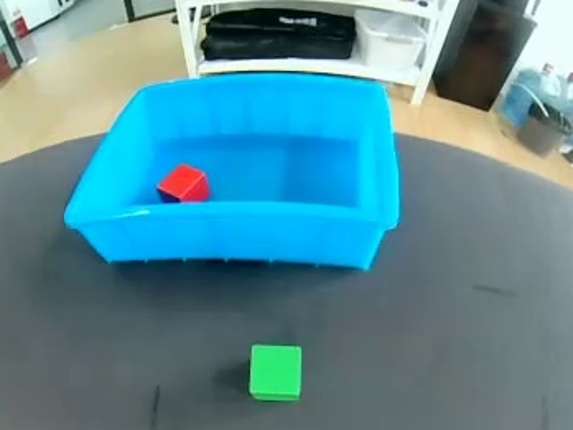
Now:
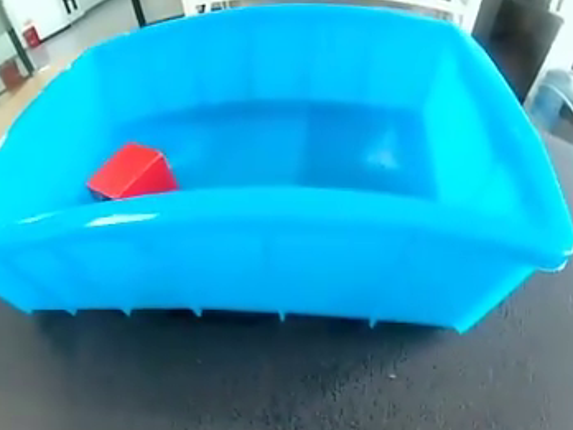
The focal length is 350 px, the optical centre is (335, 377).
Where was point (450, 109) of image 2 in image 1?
[368, 146]
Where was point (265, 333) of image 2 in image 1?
[257, 270]
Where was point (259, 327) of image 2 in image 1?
[255, 267]
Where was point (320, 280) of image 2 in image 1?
[289, 242]
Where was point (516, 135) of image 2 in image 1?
[384, 169]
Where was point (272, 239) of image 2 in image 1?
[269, 223]
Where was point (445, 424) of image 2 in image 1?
[354, 315]
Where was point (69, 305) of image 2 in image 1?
[145, 257]
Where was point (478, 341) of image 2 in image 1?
[375, 276]
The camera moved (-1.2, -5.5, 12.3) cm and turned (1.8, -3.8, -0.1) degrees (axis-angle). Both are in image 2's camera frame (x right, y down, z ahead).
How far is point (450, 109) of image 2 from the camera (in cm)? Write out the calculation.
Match in image 1: (368, 146)
Lens distortion: too large to triangulate
Estimated depth ~ 12.6 cm
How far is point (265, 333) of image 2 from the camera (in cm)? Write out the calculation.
Match in image 1: (257, 270)
Lens distortion: too large to triangulate
Estimated depth ~ 13.3 cm
